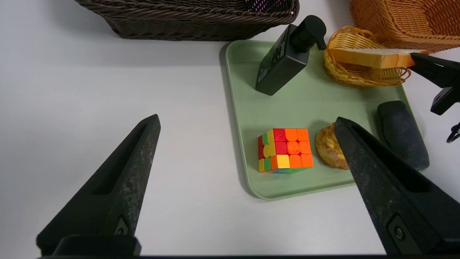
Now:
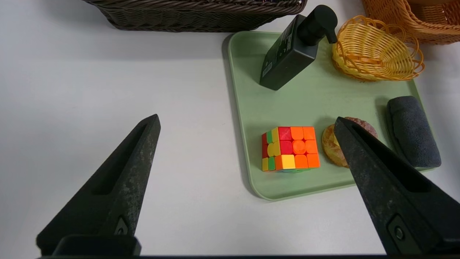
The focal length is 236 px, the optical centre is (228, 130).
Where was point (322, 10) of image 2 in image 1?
[311, 19]
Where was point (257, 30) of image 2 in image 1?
[252, 39]
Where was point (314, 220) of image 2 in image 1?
[309, 219]
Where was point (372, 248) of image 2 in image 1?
[367, 247]
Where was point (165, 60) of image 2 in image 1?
[165, 67]
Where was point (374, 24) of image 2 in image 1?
[362, 34]
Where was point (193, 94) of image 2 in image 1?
[192, 98]
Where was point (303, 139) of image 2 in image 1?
[297, 141]
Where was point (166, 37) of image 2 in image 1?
[167, 46]
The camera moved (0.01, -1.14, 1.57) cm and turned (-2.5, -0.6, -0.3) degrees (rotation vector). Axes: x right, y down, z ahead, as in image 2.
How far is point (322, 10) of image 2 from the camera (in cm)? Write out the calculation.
Match in image 1: (311, 19)
Lens distortion: small
Without the rotation = (311, 19) rotated by (2.5, 0.6, 0.3) degrees = (316, 6)
Shift in x = 316 - 322 = -6 px, too small to triangulate
Depth by eye ≈ 26.0 cm
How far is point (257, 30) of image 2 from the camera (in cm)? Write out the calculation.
Match in image 1: (252, 39)
Lens distortion: small
Without the rotation = (252, 39) rotated by (2.5, 0.6, 0.3) degrees = (255, 27)
Shift in y = 27 - 30 = -3 px, too small to triangulate
Depth by eye ≈ 40.3 cm
